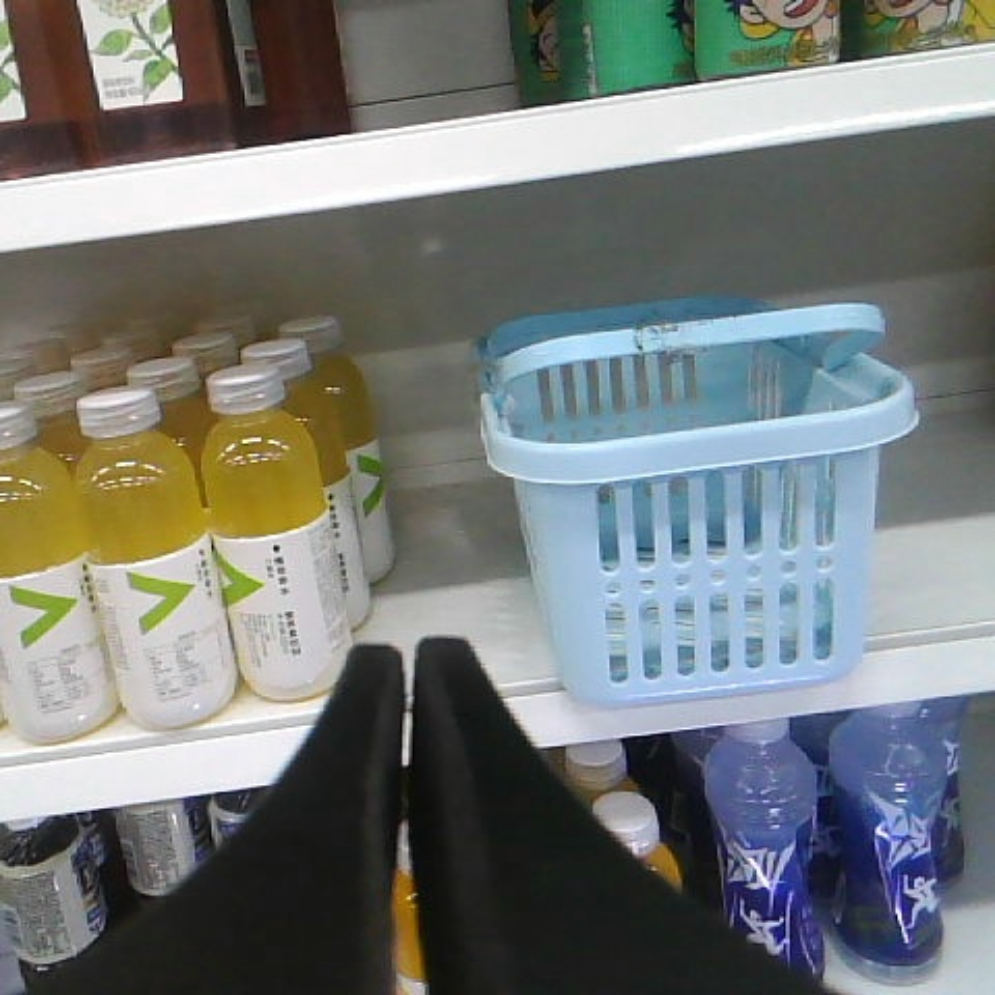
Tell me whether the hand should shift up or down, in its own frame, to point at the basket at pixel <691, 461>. Move down.
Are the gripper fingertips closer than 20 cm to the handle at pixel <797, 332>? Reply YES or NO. NO
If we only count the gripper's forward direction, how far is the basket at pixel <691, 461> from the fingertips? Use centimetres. Approximately 31.4 cm.
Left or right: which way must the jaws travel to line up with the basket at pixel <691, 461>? Going by the photo, right.
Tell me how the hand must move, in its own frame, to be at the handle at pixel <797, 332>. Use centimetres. You'd move 17.8 cm to the right, 4.4 cm down and 33.6 cm forward.
